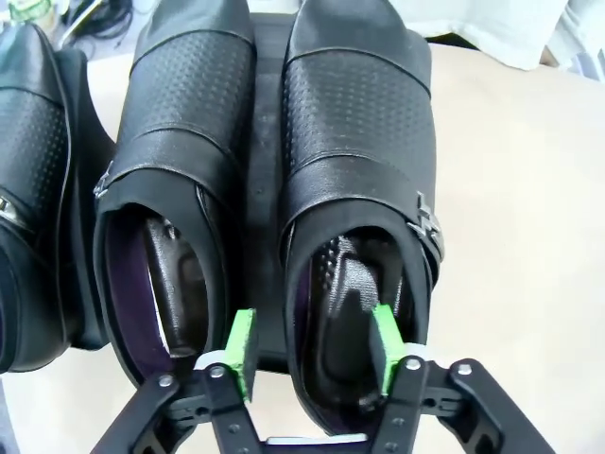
point (472, 340) distance to camera - 0.295 metres.
range to point (345, 27) - 0.164 metres.
viewer distance to point (584, 157) - 0.312 metres.
line length point (507, 193) to point (531, 78) - 0.165 metres.
point (507, 193) observed depth - 0.309 metres.
